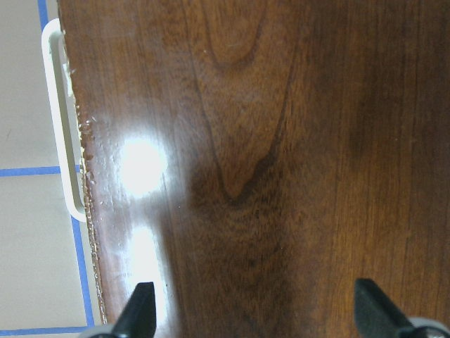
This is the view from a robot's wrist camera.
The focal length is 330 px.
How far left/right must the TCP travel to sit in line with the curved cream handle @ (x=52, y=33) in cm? left: 15.0 cm
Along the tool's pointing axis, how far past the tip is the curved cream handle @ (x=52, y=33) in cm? roughly 11.2 cm
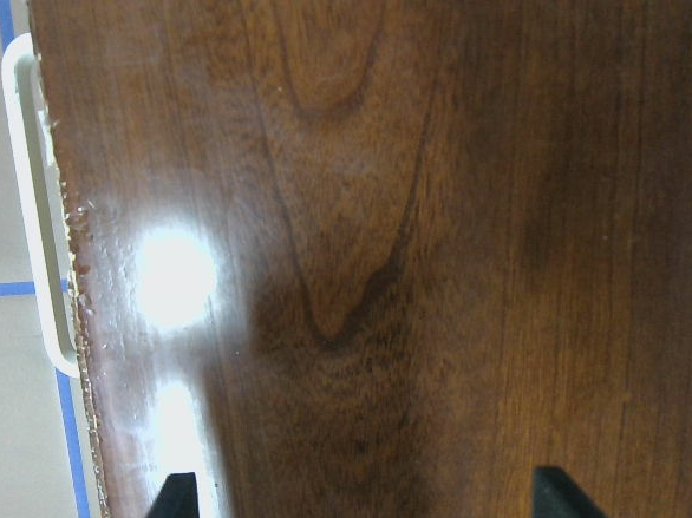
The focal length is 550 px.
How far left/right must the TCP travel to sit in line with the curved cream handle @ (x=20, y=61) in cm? left: 15.1 cm
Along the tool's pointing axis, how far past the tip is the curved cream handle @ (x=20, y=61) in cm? roughly 10.9 cm
